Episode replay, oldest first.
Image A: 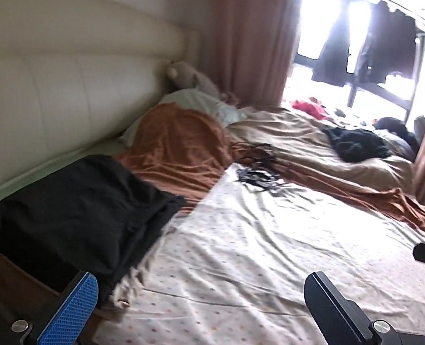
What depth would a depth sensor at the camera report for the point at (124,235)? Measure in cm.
35.1 cm
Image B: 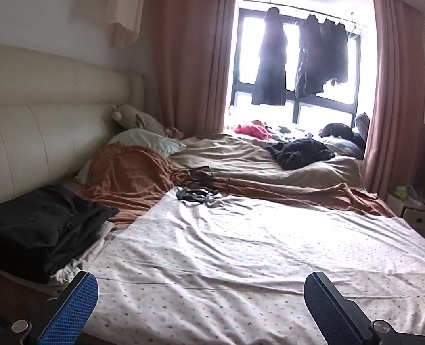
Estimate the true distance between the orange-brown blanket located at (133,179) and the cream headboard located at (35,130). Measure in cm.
49.3 cm
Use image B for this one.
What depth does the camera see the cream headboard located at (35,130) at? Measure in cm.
81.0 cm
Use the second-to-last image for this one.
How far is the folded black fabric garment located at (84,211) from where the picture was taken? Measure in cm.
36.8 cm
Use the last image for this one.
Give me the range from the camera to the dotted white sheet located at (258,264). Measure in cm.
58.8 cm
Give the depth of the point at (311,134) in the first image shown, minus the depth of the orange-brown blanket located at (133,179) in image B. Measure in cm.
45.9 cm
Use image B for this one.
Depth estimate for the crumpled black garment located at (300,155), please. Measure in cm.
150.8 cm
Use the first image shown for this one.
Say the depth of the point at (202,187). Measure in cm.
80.6 cm
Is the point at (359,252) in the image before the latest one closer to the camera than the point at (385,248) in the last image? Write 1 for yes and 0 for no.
1
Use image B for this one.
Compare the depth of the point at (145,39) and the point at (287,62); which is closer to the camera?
the point at (145,39)
